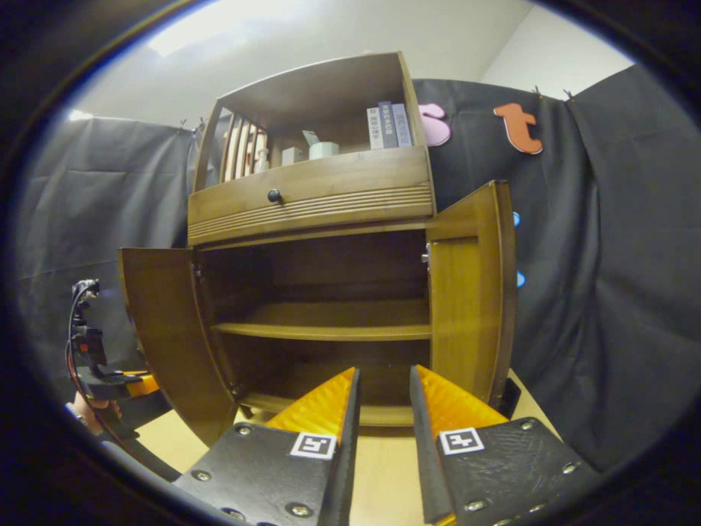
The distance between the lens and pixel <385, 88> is 58.9 centimeters.
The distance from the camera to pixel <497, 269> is 11.4 centimeters.
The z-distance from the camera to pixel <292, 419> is 8.5 centimeters.
